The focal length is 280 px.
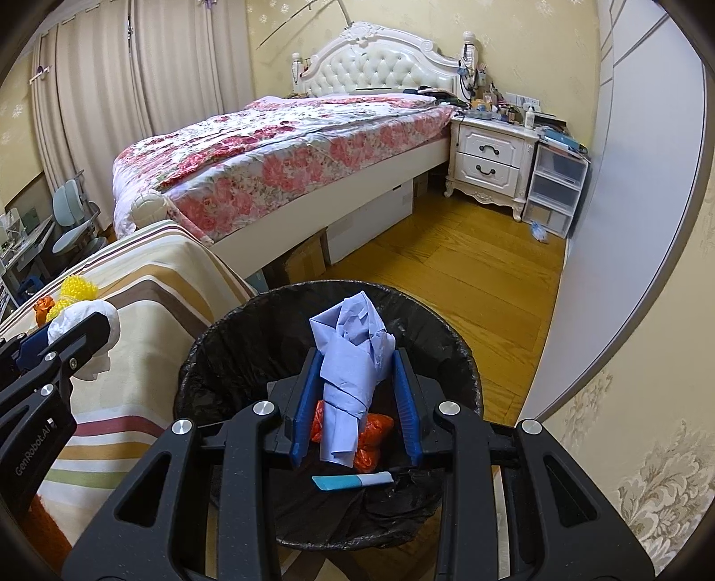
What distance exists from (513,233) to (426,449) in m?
1.600

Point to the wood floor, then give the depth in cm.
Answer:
(469, 277), 112.8 cm

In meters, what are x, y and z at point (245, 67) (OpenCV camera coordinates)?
(-1.285, -2.508, 2.175)

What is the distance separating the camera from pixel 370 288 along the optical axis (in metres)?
0.299

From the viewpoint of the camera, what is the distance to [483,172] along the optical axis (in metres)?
1.420

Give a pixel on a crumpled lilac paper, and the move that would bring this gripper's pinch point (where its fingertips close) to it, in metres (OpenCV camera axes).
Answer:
[351,357], offset (-0.004, -0.010, -0.024)

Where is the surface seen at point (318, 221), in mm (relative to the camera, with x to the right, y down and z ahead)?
(-144, -247, 982)

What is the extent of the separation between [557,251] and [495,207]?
20.53 inches

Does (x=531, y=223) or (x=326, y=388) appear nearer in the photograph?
(x=326, y=388)

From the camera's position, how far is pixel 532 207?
137.1 centimetres

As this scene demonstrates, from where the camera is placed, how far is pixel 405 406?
0.275ft

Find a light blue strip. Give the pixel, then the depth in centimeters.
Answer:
(352, 481), 23.2 centimeters

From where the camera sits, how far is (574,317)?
0.582 metres

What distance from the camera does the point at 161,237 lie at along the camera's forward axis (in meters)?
0.300

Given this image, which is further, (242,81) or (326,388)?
(242,81)

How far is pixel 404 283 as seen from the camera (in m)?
1.129

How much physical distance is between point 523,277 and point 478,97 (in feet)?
4.292

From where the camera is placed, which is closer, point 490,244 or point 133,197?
point 133,197

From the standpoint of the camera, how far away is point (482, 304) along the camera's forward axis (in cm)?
101.3

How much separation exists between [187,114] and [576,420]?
334.4 cm
